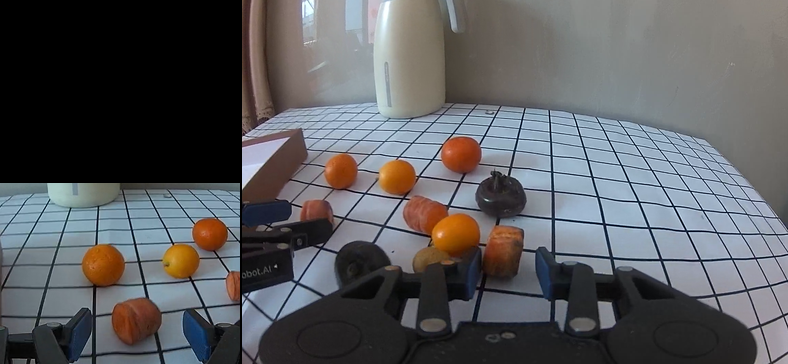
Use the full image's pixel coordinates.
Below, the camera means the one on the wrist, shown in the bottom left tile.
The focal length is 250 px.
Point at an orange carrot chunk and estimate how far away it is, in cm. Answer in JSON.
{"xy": [136, 320], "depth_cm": 16.8}
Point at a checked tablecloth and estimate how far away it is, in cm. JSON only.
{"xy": [205, 210], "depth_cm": 42.6}
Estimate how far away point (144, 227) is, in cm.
35.4
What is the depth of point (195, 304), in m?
0.216
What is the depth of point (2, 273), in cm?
24.6
